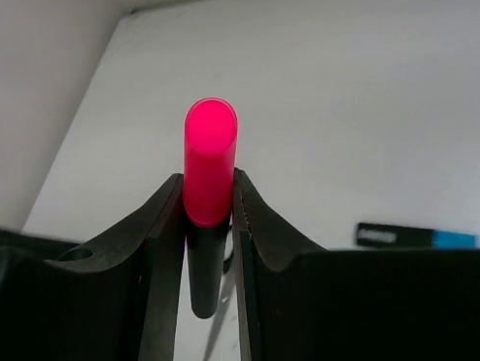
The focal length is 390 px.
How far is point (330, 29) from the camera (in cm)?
52.7
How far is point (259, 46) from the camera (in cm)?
59.3
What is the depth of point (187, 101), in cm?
63.6
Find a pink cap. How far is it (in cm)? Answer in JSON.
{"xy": [212, 125], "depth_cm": 10.9}
